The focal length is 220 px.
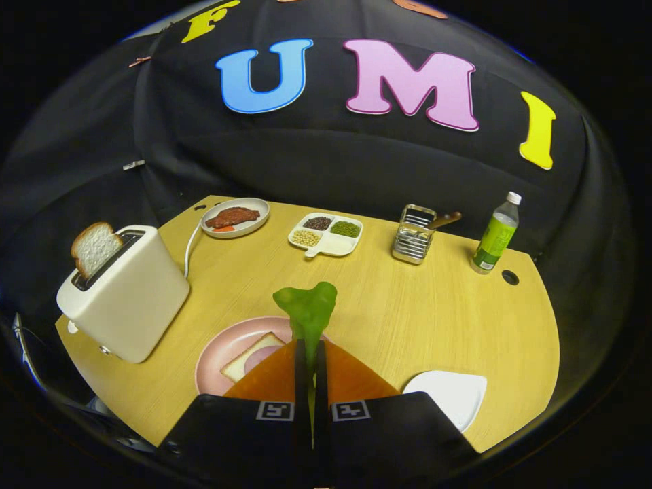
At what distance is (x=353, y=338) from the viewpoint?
1.006 ft

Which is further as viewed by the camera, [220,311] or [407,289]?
[407,289]

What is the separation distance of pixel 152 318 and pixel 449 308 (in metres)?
0.507

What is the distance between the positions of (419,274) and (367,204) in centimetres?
33.1

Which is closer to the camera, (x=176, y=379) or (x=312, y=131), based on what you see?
(x=176, y=379)

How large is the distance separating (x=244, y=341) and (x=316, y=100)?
2.199ft

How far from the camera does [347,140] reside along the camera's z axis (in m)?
0.565

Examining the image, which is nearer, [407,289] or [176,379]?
[176,379]

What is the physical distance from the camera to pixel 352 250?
0.476 m

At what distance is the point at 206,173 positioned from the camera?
76.0 centimetres

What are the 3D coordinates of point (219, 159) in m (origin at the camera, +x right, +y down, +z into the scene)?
(-0.389, -0.367, 0.700)

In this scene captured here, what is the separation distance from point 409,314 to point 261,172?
2.157ft

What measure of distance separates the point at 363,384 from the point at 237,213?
62.0 centimetres

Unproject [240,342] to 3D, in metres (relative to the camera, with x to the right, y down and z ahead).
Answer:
(-0.121, 0.161, 0.274)

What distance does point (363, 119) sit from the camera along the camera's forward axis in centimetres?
51.3

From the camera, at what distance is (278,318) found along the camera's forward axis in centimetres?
30.0

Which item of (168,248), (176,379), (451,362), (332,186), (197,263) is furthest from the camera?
(332,186)

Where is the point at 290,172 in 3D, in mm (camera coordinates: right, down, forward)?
(-112, -265, 676)

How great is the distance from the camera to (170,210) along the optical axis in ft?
2.858

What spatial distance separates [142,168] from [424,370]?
4.021 ft

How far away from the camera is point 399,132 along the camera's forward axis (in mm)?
511

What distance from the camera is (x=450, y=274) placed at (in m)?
0.429

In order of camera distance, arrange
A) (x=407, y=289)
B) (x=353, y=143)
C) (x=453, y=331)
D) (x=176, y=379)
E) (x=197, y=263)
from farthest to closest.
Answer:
(x=353, y=143)
(x=197, y=263)
(x=407, y=289)
(x=453, y=331)
(x=176, y=379)
